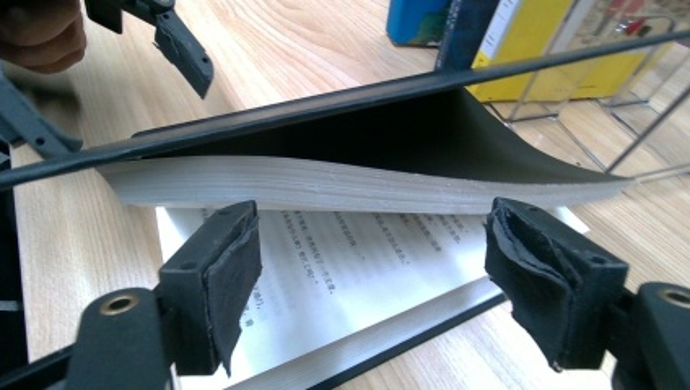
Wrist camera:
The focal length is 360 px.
**Which is the more faraway one, the point at [630, 338] or the point at [445, 325]? Return JSON.**
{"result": "point at [445, 325]"}

**I'd like the distance from the camera to the point at [614, 320]. Measure in mm. No need to be exact. Return JSON.**
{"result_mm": 63}

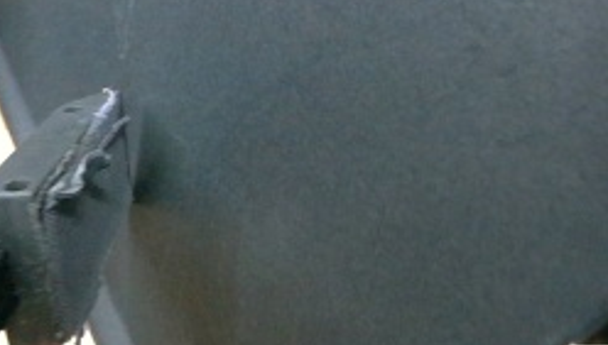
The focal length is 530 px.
**I'd like the distance from the camera to the point at [305, 33]. Measure in mm. No need to be exact. Return JSON.**
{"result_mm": 99}

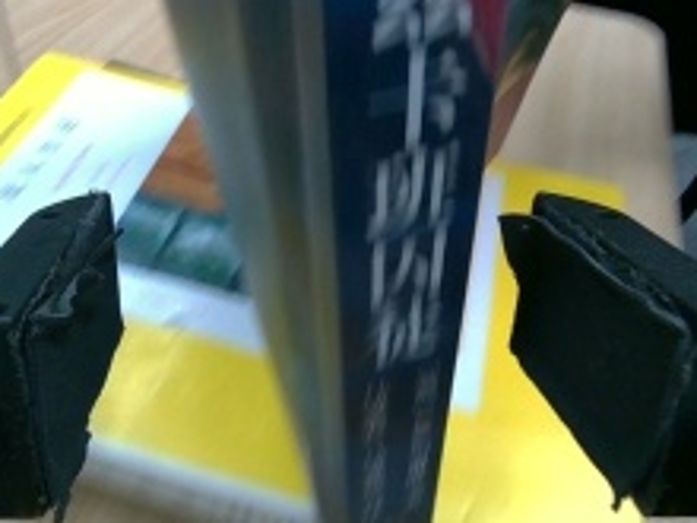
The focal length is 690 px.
**I'd like the distance from the camera to the point at [77, 61]. Measure in mm. No need to be exact. Return JSON.**
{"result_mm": 259}

